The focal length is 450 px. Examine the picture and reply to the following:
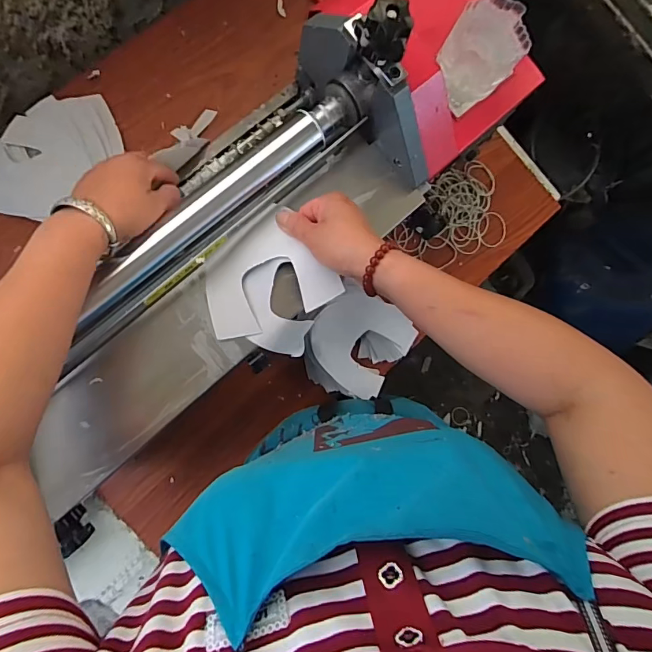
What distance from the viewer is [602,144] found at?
1.08 meters

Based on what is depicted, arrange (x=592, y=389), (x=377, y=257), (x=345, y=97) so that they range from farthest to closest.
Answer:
(x=345, y=97) > (x=377, y=257) > (x=592, y=389)

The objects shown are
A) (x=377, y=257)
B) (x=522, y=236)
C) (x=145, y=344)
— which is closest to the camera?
(x=377, y=257)

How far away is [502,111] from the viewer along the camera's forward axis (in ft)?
1.70

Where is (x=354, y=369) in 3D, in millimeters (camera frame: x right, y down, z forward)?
(40, 63, 646)

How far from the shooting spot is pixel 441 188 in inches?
27.39

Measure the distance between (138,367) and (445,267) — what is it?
0.46 meters

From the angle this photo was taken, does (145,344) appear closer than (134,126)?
Yes

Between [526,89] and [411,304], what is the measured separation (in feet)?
1.11

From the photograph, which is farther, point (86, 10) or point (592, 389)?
point (86, 10)

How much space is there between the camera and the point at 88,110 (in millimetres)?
613

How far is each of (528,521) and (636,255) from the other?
1.13 m

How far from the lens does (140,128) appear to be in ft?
2.08

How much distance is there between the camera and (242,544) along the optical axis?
26.2cm

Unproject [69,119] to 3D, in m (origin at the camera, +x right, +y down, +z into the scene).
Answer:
(-0.346, -0.278, 0.604)

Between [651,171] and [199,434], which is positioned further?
[651,171]

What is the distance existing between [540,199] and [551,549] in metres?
0.63

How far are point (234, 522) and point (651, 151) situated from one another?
4.403 feet

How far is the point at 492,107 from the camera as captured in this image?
51.3 cm

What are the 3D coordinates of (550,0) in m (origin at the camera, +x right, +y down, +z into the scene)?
(0.524, -0.761, 1.038)

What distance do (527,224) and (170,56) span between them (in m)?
0.59

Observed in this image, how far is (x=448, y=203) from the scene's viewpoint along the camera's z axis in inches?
27.25

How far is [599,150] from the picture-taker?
1.08 metres
